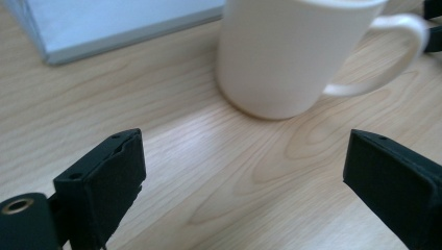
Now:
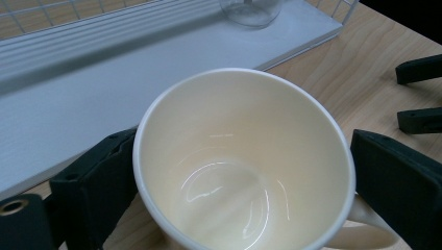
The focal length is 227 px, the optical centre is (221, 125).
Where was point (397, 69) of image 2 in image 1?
[425, 2]
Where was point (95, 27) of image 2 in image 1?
out of view
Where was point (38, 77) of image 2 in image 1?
out of view
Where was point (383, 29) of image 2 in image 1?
out of view
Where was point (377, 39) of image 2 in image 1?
out of view
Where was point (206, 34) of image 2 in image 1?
out of view
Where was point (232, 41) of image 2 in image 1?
out of view
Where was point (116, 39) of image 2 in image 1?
out of view
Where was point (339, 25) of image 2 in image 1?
out of view
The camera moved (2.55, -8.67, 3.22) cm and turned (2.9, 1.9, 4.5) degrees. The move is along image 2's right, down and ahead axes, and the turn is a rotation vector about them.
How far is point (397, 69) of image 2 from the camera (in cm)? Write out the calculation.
In image 1: (425, 2)
Lens distortion: small
Without the rotation = (425, 2) rotated by (-2.9, -1.9, -4.5) degrees = (397, 5)
Shift in y = 5 - 69 = -64 px
Pixels from centre = 5 - 125 = -120 px
Depth = (focal length * move down - pixels from centre * move ahead) / shift = (227 * (-8.67) - (-120) * 3.22) / (-64) = (-1968.09 - (-386.4)) / (-64) = -1581.69 / (-64) = 24.7 cm
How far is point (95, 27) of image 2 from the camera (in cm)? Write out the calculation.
In image 1: out of view, so can't triangulate
Estimated depth ≈ 23.1 cm
